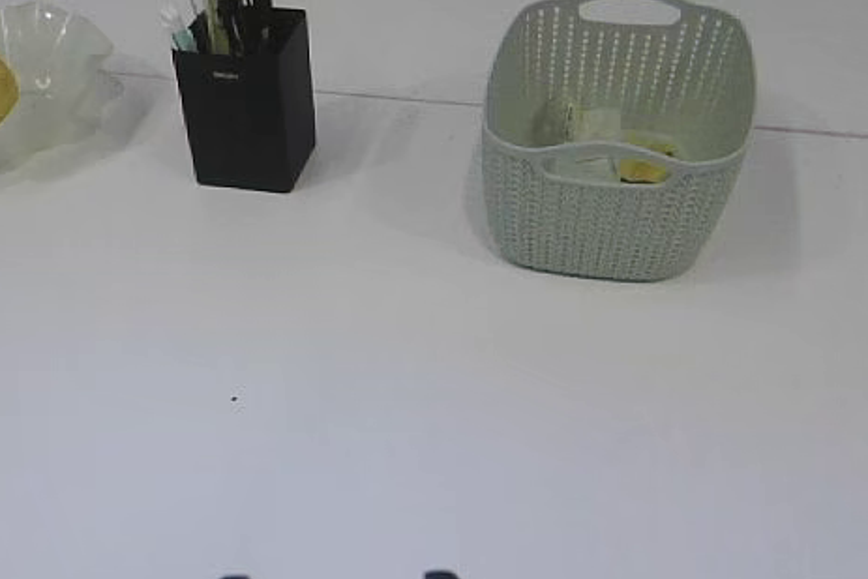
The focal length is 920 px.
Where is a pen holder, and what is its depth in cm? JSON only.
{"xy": [246, 105], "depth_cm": 61.7}
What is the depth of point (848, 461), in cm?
45.6
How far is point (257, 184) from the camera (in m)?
0.662
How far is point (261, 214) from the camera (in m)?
0.639
